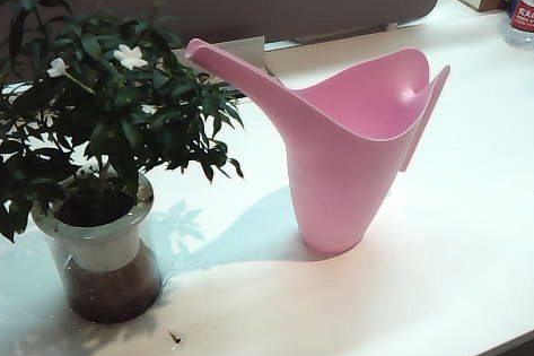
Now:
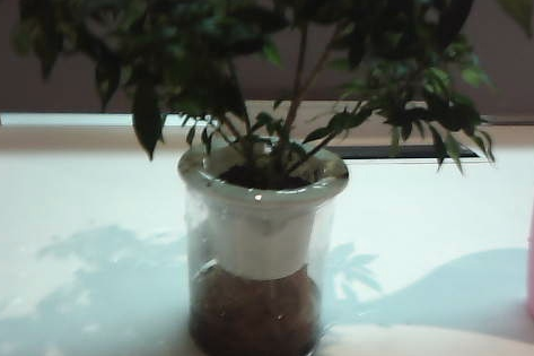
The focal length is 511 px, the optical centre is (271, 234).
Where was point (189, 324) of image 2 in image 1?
[68, 302]
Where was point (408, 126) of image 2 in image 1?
[182, 165]
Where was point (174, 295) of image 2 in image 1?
[52, 278]
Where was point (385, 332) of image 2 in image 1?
[206, 274]
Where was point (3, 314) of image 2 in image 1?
out of view
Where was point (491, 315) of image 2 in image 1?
[277, 245]
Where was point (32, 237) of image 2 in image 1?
out of view
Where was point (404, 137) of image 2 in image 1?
[184, 168]
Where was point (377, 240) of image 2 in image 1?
[202, 194]
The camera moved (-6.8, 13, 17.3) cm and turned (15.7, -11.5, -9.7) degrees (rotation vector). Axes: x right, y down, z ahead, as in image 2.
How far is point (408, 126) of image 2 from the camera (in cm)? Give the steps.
Match in image 1: (182, 165)
Lens distortion: small
Corrected for the turn = (182, 165) rotated by (-15.7, 11.5, 9.7) degrees = (286, 301)
Disparity in y = 301 − 126 = 175 px
Pixels from centre = 301 − 234 = 67 px
Depth = (focal length × move down − pixels from centre × move ahead) / disparity = (511 × 13 − 67 × 17.3) / 175 = (6643 − 1159.1) / 175 = 5483.9 / 175 = 31.3 cm
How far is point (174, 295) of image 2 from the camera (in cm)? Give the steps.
Match in image 1: (52, 278)
Lens distortion: small
Corrected for the turn = (52, 278) rotated by (-15.7, 11.5, 9.7) degrees = (141, 388)
Disparity in y = 388 − 295 = 93 px
Pixels from centre = 388 − 234 = 154 px
Depth = (focal length × move down − pixels from centre × move ahead) / disparity = (511 × 13 − 154 × 17.3) / 93 = (6643 − 2664.2) / 93 = 3978.8 / 93 = 42.8 cm
